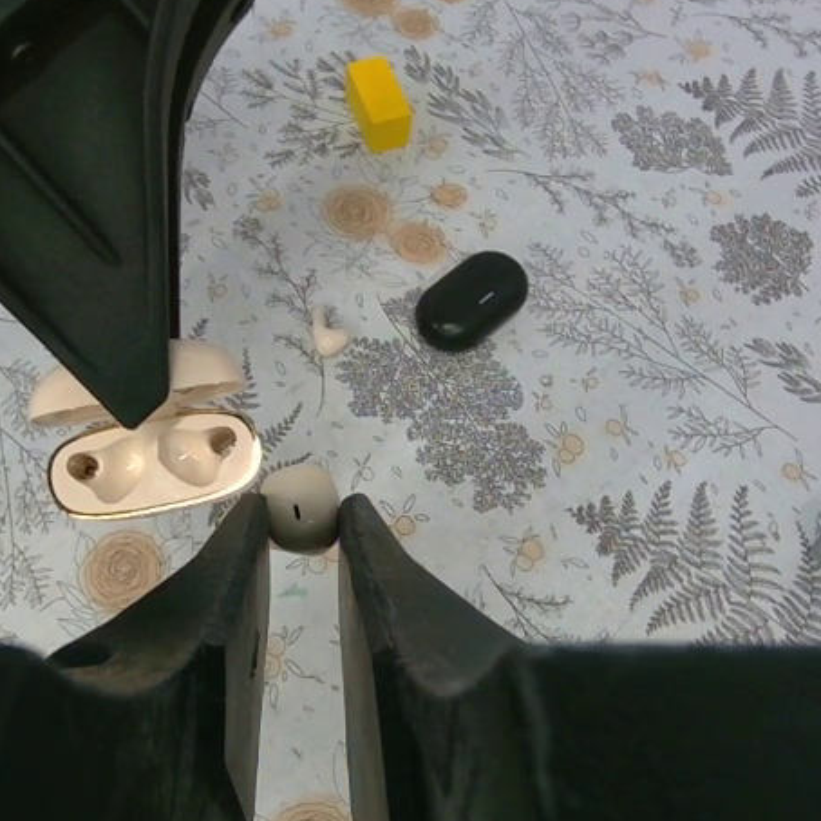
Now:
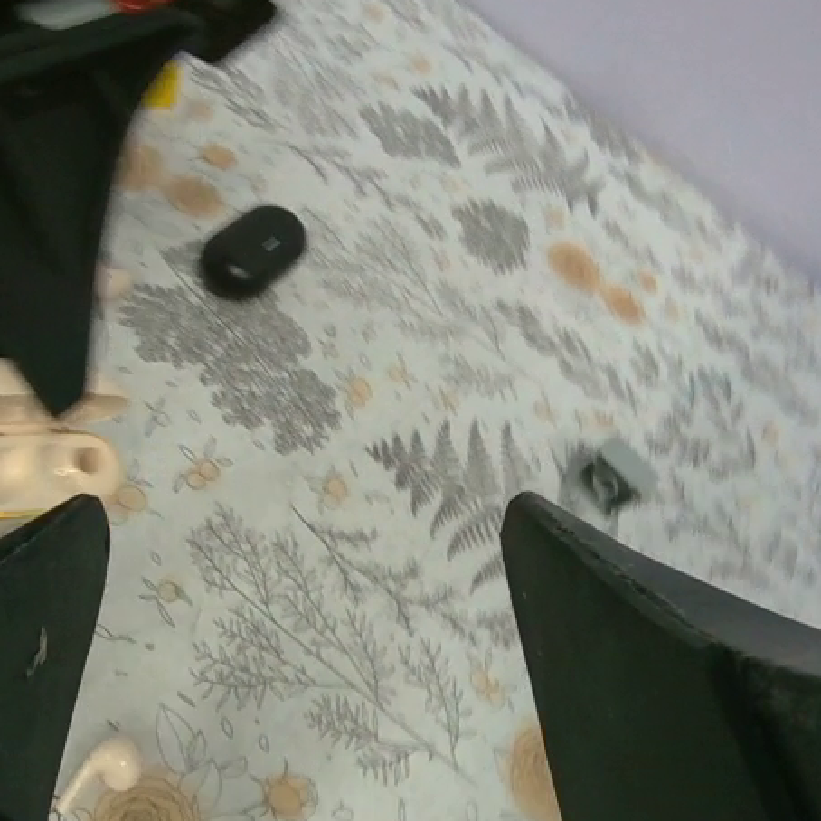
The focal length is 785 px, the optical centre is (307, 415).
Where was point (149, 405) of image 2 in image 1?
[356, 460]
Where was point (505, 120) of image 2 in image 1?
[803, 104]
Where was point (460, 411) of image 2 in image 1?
[685, 470]
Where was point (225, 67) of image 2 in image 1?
[463, 92]
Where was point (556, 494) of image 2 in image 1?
[795, 568]
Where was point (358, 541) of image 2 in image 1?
[548, 606]
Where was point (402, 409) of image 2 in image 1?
[616, 467]
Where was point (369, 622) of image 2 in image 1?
hidden
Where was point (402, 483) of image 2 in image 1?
[605, 549]
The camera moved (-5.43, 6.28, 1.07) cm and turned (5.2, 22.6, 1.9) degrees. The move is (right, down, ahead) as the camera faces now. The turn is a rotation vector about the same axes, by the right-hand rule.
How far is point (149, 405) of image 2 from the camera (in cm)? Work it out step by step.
Same point in image 1: (356, 460)
Lens distortion: small
With the camera's turn undone = (356, 460) rotated by (-5.2, -22.6, -1.9) degrees = (38, 541)
Disparity in y = 541 - 405 = 136 px
Pixels from centre = 541 - 415 = 126 px
Depth = (focal length · move down - pixels from centre · move ahead) / disparity = (785 · 6.28 - 126 · 1.07) / 136 = (4929.8 - 134.82) / 136 = 4794.98 / 136 = 35.3 cm
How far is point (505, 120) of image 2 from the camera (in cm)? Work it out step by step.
Same point in image 1: (803, 104)
Lens distortion: small
With the camera's turn undone = (803, 104) rotated by (-5.2, -22.6, -1.9) degrees = (426, 212)
Disparity in y = 212 - 120 = 92 px
Pixels from centre = 212 - 415 = -203 px
Depth = (focal length · move down - pixels from centre · move ahead) / disparity = (785 · 6.28 - (-203) · 1.07) / 92 = (4929.8 - (-217.21)) / 92 = 5147.01 / 92 = 55.9 cm
